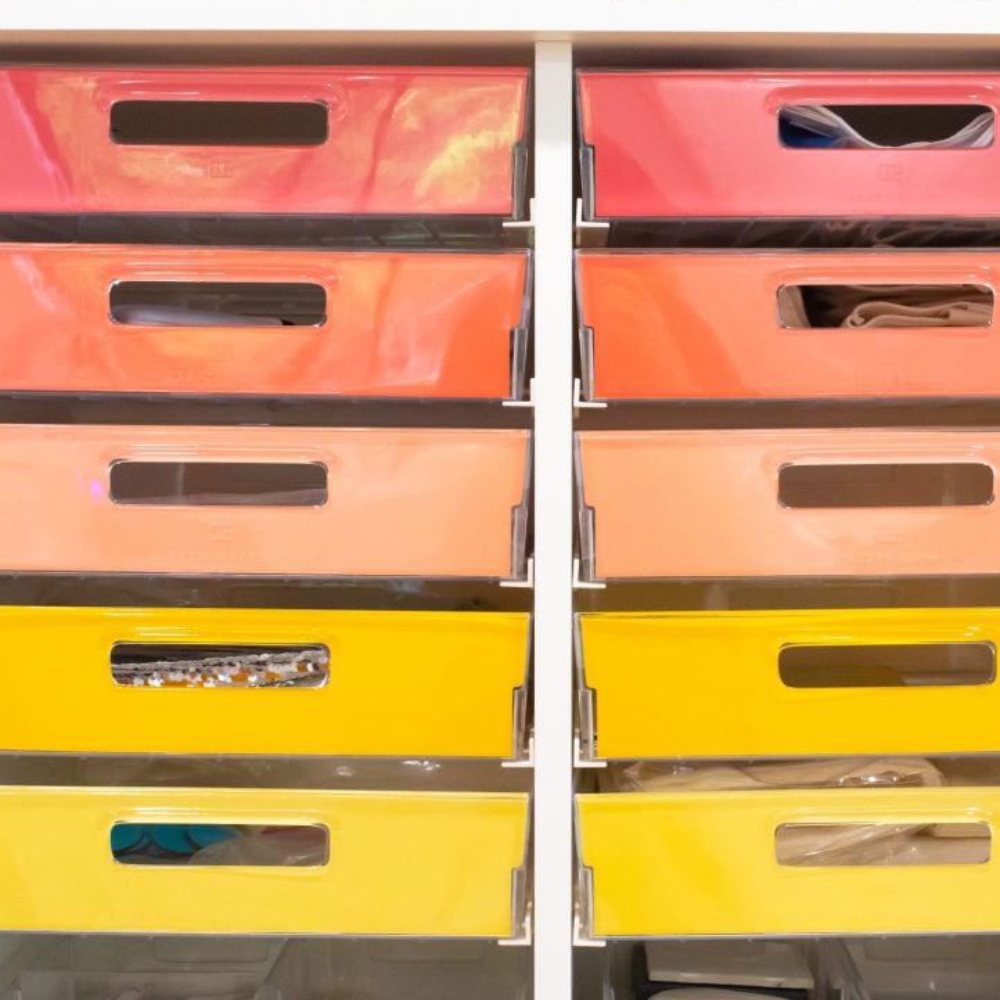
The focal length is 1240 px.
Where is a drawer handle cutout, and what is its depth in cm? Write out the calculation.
Location: (216, 484)
Edges: (108, 482), (324, 485)
Span in the image = √((324 − 108)² + (485 − 482)²) = 216 px
True span ≈ 14.2 cm
Depth = focal length × true span ÷ span in the image = 1240 × 14.2 ÷ 216 = 81.5 cm
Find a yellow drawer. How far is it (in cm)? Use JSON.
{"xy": [108, 894], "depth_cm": 68.7}
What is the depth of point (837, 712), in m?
0.685
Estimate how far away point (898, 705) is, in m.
0.685
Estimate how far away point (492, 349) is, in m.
0.676
